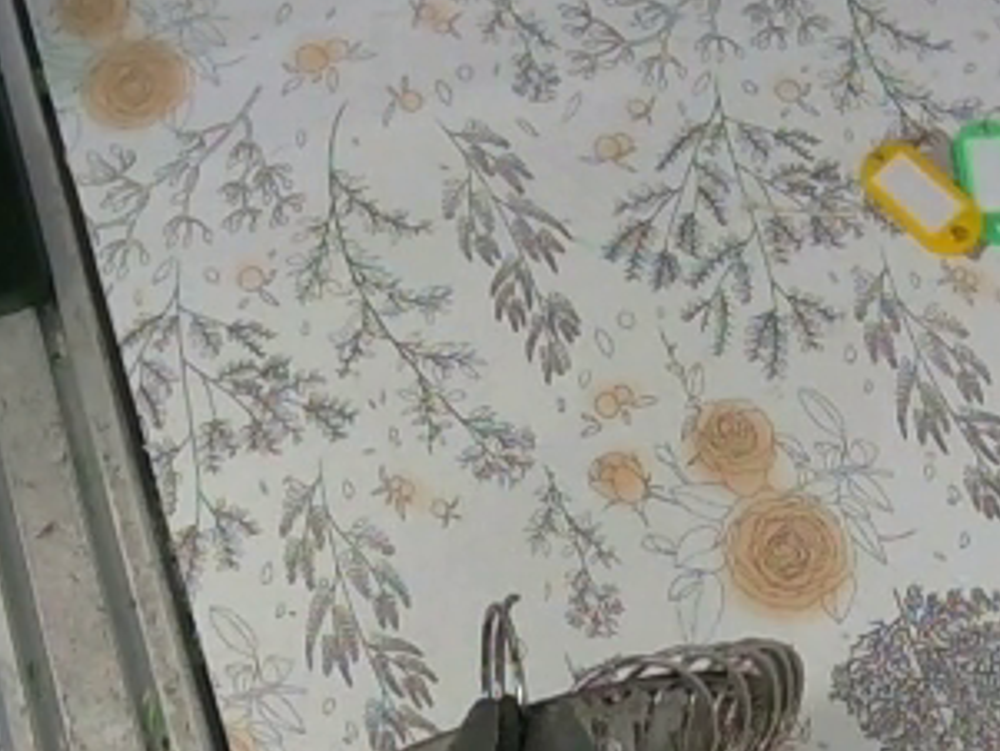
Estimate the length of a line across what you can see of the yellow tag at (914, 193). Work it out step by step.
Actual size ≈ 4.9 cm
Opposite edges: (873, 152), (972, 251)
Apparent size = √((972 - 873)² + (251 - 152)²) = 140 px
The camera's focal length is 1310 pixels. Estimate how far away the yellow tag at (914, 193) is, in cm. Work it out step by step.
Distance from the camera = focal length × actual size / apparent size = 1310 × 4.9 / 140 = 45.9 cm
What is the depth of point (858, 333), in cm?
43.2
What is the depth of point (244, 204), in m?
0.45
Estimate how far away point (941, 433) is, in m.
0.42
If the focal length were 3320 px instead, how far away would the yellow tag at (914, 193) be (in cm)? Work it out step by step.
Distance from the camera = focal length × actual size / apparent size = 3320 × 4.9 / 140 = 116.2 cm
